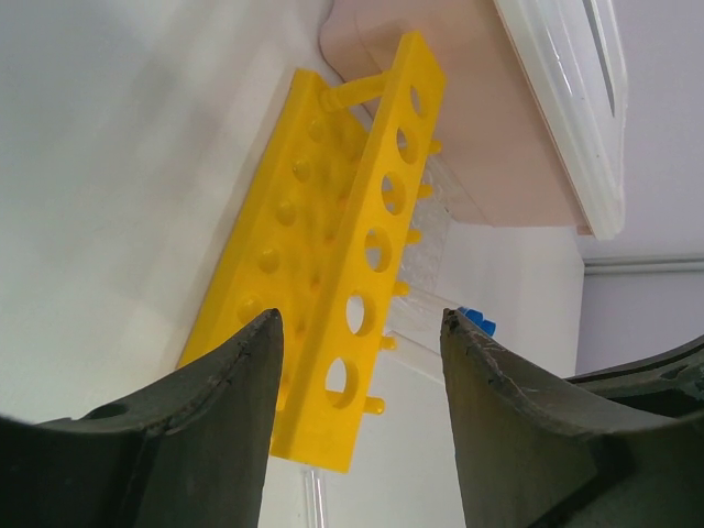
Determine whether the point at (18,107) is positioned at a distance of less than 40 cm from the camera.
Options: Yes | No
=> Yes
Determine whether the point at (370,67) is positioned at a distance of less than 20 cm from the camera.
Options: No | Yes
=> No
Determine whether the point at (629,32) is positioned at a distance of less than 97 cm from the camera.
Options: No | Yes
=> Yes
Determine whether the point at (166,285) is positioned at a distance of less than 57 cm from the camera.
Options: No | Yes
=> Yes
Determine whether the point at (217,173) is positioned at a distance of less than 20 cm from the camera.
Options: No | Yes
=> No
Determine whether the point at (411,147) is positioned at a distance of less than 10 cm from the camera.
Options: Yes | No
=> No
